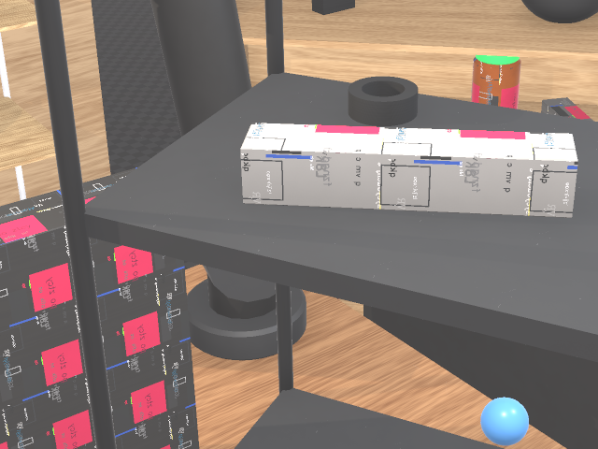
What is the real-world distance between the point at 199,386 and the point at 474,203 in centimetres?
48.9

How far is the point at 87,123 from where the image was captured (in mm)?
2178

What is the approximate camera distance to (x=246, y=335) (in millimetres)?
1097

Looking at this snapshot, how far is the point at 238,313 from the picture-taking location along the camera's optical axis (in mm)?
1116

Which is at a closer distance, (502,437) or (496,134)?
(496,134)

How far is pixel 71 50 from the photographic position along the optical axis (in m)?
2.097

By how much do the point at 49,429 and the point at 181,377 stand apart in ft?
0.377

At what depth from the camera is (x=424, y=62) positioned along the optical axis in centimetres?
201.7

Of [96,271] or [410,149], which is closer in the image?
[410,149]

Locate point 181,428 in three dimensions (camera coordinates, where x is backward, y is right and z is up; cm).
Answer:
(-91.6, -9.8, -17.0)

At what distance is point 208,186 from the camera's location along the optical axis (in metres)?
0.712

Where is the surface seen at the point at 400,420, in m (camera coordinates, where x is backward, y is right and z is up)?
(-0.998, 0.092, -0.178)

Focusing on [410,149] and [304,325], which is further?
[304,325]

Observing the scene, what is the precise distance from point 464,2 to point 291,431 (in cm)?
112.0

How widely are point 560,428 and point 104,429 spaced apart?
0.676 meters

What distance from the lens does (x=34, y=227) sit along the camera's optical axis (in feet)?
2.542

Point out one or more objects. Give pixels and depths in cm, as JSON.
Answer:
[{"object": "box", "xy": [410, 169], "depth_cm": 66.2}, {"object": "ball", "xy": [505, 421], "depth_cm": 96.6}]

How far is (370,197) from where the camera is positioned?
67.5 centimetres
